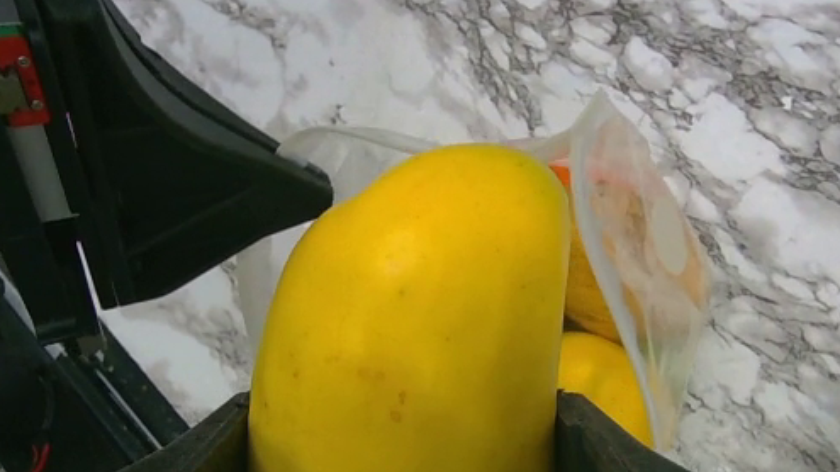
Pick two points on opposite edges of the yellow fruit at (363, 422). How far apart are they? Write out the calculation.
Actual size ≈ 5.5 cm
Endpoints: (250, 416), (553, 434)
Size in pixels = √((553 - 250)² + (434 - 416)²) = 304 px
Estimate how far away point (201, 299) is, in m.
0.447
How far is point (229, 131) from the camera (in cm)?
20.3
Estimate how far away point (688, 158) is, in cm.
39.4
